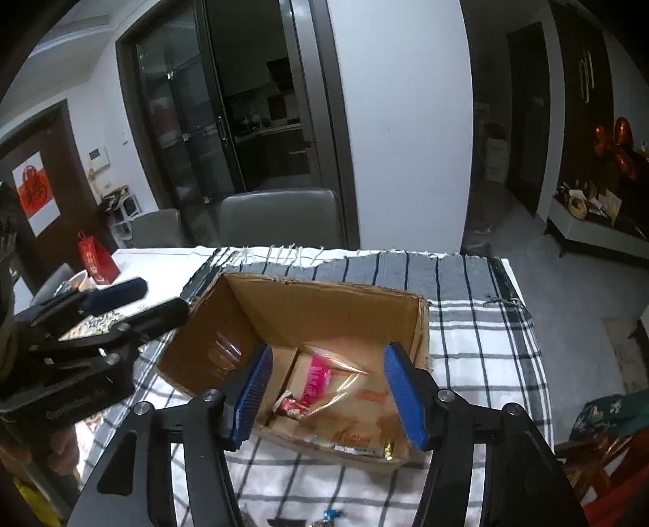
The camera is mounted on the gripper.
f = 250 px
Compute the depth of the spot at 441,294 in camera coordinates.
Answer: approximately 0.409 metres
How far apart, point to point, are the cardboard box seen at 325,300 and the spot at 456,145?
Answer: approximately 1.114 metres
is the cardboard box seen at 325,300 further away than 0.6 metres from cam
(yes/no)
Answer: no
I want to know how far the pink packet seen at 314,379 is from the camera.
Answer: approximately 0.294 metres
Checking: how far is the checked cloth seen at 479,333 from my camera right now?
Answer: approximately 0.334 metres
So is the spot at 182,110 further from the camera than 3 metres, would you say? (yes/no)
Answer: no
